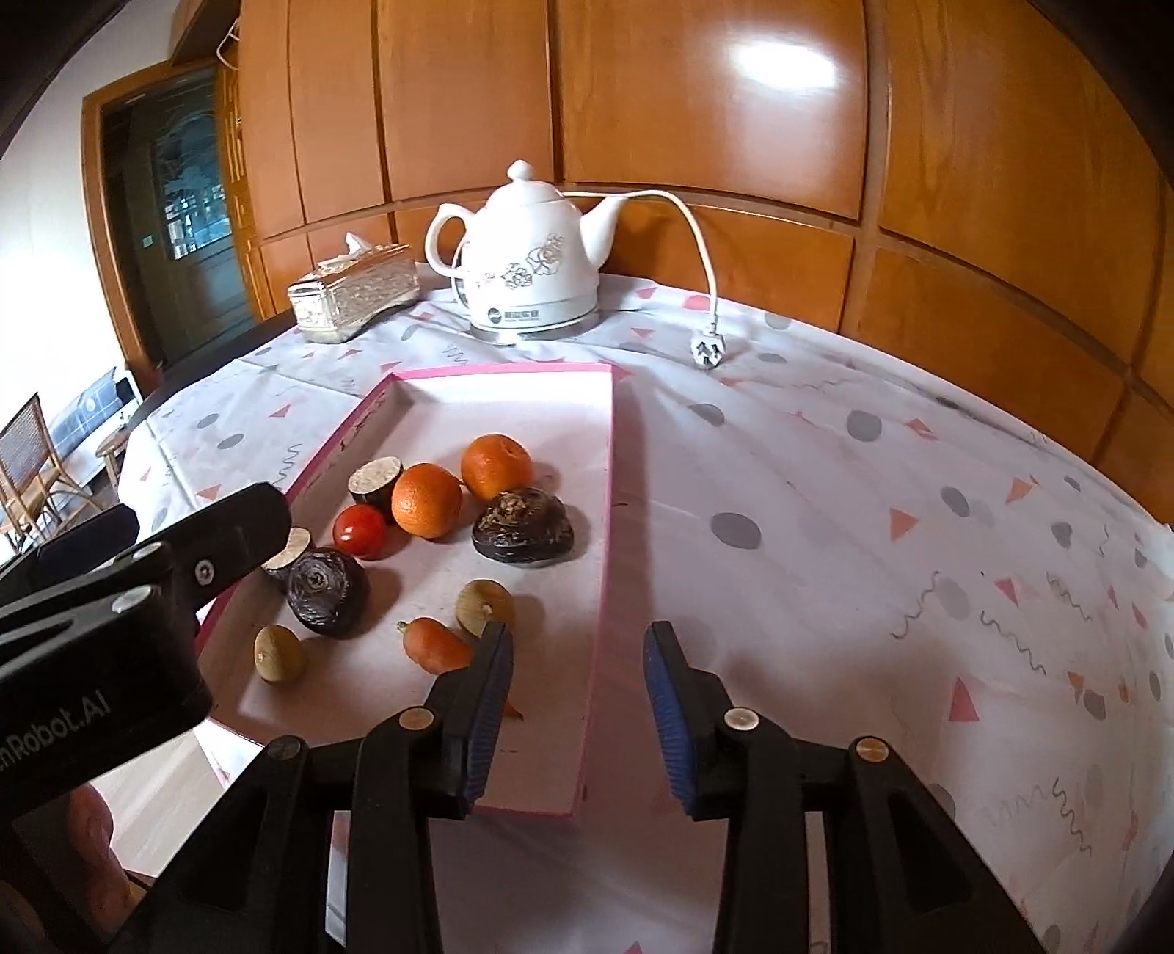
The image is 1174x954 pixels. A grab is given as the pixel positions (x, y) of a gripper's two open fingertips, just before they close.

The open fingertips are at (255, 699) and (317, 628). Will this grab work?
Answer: No

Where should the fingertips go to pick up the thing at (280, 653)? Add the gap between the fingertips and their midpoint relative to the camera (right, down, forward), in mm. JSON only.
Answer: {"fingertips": [[249, 668], [326, 660]], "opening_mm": 46, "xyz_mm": [-136, 71, 171]}

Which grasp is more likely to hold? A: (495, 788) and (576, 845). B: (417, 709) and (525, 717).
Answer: A

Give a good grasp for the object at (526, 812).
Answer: [[529, 782], [551, 853]]

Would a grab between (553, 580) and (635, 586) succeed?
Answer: No

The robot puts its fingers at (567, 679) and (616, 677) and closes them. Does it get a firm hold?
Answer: Yes

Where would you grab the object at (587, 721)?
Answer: [[562, 669], [624, 676]]

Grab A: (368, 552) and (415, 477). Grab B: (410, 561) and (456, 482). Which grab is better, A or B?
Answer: B

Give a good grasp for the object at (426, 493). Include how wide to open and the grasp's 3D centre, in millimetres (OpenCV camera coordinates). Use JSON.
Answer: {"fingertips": [[381, 535], [484, 502]], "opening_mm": 60, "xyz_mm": [-78, 3, 236]}

